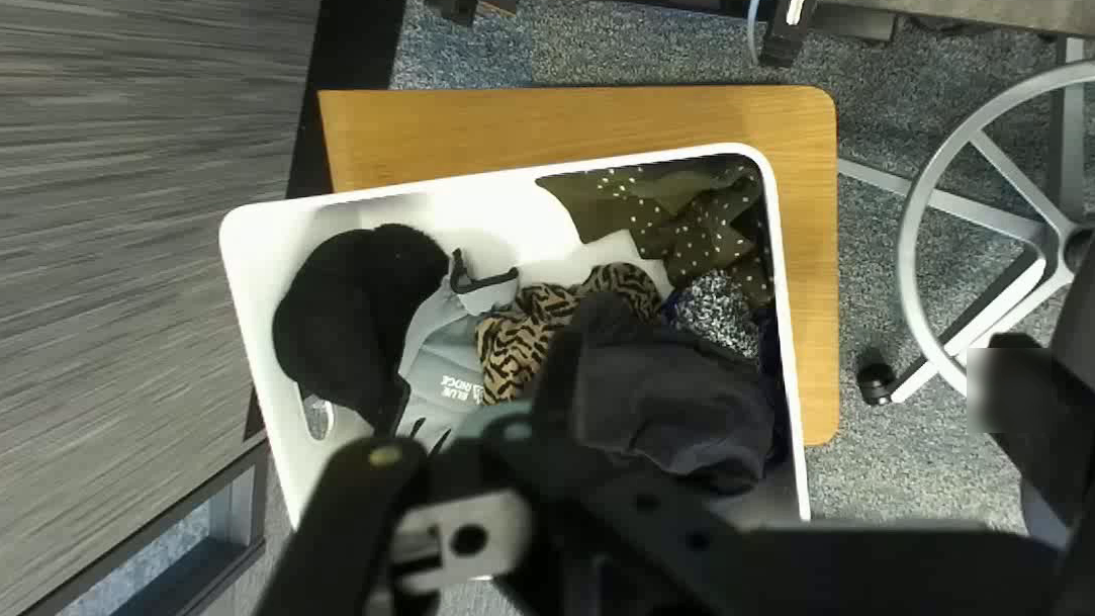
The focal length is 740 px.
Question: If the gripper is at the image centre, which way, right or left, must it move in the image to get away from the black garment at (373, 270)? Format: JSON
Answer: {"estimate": "right"}

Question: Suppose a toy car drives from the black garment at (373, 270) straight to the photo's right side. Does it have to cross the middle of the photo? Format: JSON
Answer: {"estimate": "yes"}

